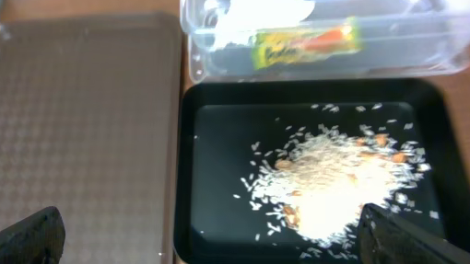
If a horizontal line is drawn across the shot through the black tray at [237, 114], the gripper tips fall below it.
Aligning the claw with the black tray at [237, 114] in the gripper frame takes 37 millimetres to the right and 68 millimetres down.
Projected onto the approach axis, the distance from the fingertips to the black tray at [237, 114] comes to 257 millimetres.
